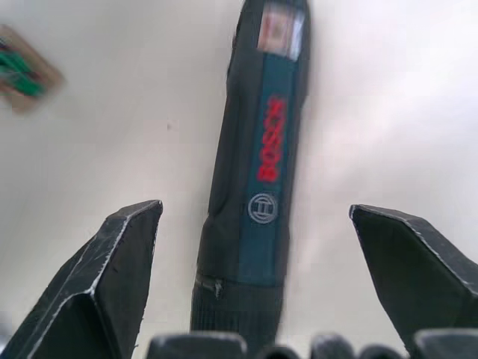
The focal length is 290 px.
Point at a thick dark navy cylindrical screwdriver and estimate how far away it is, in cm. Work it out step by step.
Pixel: (243, 256)
Edges: (214, 169), (293, 179)
Span in pixels = √((293 - 214)² + (179 - 169)²) = 80 px
Physical span ≈ 3.6 cm
Distance = focal length × physical span / span in pixels = 290 × 3.6 / 80 = 13.1 cm
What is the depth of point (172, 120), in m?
0.160
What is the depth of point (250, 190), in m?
0.124
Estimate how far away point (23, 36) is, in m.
0.171
